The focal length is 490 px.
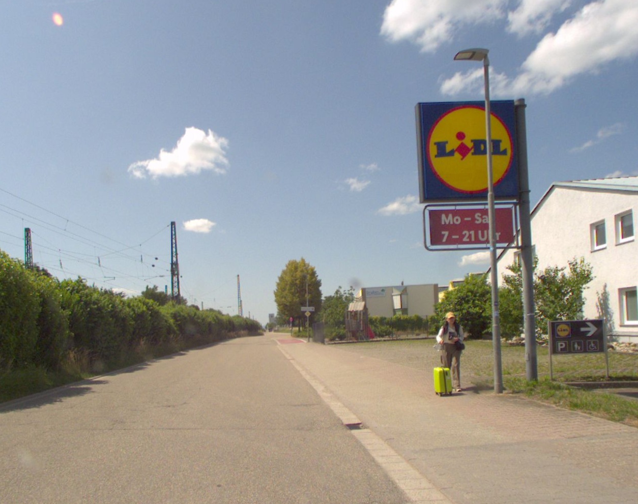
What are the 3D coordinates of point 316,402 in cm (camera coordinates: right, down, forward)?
(-11, 300, 971)

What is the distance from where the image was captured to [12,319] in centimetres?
1142

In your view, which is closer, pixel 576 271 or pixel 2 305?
pixel 2 305

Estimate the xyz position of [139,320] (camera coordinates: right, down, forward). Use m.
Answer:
(-9.80, 3.57, 25.30)

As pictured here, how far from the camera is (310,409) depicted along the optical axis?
8755 millimetres

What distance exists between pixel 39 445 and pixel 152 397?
177 inches

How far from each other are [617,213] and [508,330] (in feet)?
27.3

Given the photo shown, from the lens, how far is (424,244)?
33.6ft

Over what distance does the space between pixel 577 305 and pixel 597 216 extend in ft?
12.9

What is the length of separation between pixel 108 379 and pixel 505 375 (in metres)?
11.1

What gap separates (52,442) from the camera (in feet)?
19.4

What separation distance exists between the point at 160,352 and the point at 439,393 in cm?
2084

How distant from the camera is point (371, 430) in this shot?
7.06m

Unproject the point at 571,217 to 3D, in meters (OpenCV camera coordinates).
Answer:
(10.70, -1.27, 23.80)

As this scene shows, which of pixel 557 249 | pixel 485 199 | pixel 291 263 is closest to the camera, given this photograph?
pixel 485 199

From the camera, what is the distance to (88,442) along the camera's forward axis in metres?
5.99

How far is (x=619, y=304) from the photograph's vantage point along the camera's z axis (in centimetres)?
2014

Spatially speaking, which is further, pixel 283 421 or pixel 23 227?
pixel 23 227

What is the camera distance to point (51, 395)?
10.3 metres

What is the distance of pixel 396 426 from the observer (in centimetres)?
714

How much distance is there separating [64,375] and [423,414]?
10917mm

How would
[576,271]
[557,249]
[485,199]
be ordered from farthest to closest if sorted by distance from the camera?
[557,249] → [576,271] → [485,199]

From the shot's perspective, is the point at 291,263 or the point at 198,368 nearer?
the point at 198,368
